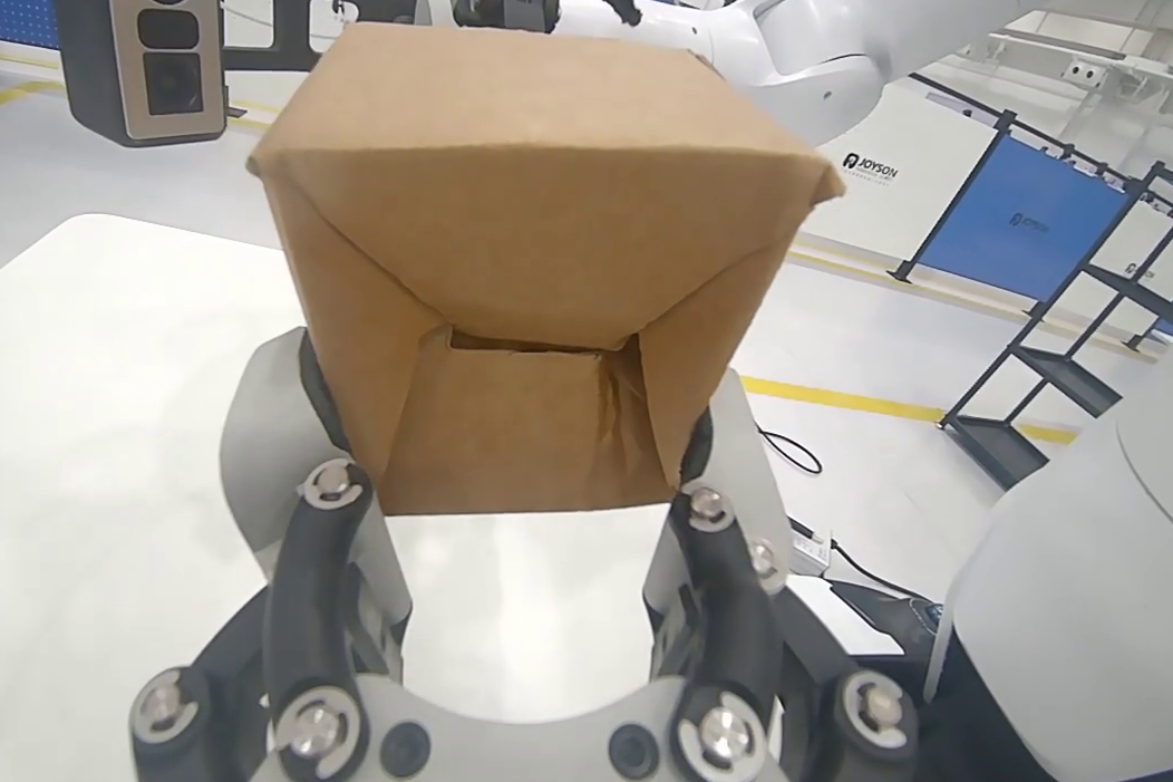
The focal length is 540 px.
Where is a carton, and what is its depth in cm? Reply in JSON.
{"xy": [524, 155], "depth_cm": 7.0}
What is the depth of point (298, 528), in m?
0.08
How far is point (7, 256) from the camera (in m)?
1.34
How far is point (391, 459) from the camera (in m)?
0.10
